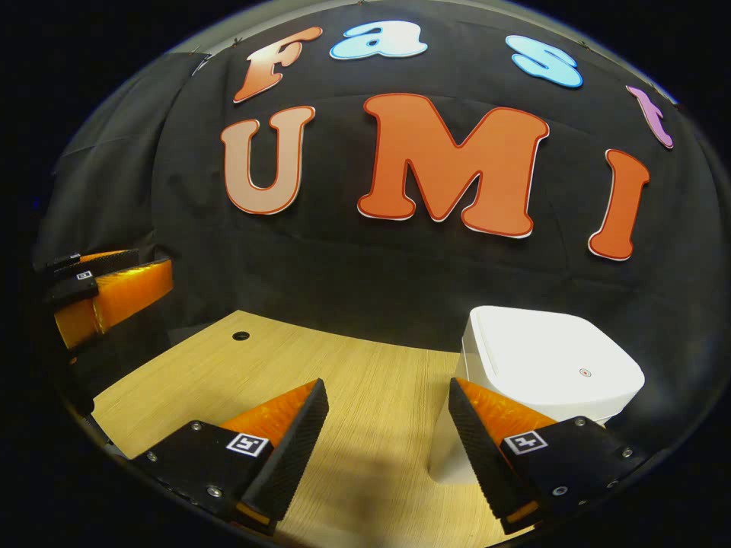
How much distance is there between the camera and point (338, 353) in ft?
2.034

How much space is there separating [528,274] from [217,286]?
0.883m

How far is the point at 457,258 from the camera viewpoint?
47.8 cm

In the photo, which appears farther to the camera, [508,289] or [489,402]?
[508,289]

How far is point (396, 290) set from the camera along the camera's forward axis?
22.05 inches

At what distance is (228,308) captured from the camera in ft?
2.498

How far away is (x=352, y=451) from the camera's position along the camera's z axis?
315 mm

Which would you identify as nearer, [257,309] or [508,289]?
[508,289]

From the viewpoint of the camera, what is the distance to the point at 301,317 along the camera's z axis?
27.82 inches

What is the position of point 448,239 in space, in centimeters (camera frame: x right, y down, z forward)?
(16.5, -7.9, 46.3)

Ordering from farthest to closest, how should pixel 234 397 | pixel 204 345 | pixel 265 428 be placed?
1. pixel 204 345
2. pixel 234 397
3. pixel 265 428

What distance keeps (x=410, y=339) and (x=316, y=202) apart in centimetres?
45.4

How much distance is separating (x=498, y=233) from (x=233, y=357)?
72.3 centimetres

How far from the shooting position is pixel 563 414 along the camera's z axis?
0.113m

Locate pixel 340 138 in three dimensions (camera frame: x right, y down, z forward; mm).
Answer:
(-54, -304, 417)

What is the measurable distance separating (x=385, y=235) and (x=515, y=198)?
0.277m

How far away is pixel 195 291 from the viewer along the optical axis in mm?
635
